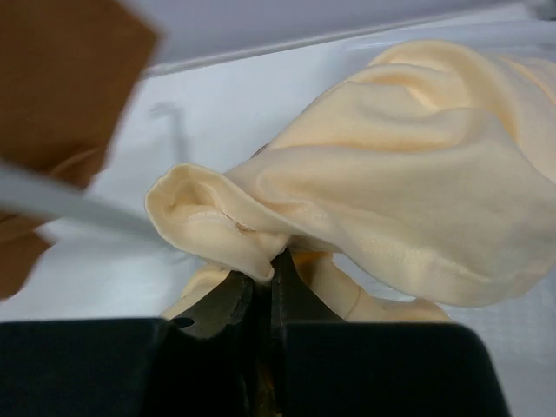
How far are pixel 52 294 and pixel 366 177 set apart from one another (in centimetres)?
45.9

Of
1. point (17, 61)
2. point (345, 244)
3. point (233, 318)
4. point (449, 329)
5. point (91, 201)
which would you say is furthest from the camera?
point (91, 201)

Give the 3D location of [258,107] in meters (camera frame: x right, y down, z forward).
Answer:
(-0.028, -0.137, 0.453)

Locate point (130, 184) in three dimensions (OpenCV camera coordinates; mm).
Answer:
(-199, -35, 456)

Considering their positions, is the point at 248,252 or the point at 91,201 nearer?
the point at 248,252

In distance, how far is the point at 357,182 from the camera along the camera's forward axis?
5.64 inches

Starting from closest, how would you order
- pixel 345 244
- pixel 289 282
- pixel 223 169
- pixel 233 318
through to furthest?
pixel 233 318, pixel 289 282, pixel 345 244, pixel 223 169

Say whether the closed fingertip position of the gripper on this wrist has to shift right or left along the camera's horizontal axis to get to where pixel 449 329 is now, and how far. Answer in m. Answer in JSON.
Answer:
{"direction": "right", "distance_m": 0.022}

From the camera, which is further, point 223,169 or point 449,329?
point 223,169

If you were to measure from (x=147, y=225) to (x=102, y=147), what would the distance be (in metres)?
0.10

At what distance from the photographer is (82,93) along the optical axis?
0.752 feet

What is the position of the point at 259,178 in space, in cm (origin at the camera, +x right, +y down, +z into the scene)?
(-0.8, -1.3, 14.1)

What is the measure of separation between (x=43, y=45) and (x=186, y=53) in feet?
1.04

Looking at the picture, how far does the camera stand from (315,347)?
0.03 m

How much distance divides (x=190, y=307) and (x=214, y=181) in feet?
0.18

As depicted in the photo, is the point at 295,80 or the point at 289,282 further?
the point at 295,80

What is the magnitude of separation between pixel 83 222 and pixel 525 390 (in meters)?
0.43

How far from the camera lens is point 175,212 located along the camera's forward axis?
125 mm

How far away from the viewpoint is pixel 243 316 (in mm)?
77

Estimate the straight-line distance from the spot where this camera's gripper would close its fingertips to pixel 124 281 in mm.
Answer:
343

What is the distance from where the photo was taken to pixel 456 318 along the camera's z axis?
1.153 feet

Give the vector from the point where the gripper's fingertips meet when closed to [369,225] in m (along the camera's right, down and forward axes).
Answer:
(0.044, -0.013, 0.000)

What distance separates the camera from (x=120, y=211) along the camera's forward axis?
0.31 meters

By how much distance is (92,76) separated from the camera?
22.7cm

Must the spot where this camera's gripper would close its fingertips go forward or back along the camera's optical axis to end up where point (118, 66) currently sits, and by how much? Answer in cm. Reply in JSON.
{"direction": "forward", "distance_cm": 9.2}

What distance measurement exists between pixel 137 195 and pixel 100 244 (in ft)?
0.26

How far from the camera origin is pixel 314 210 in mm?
137
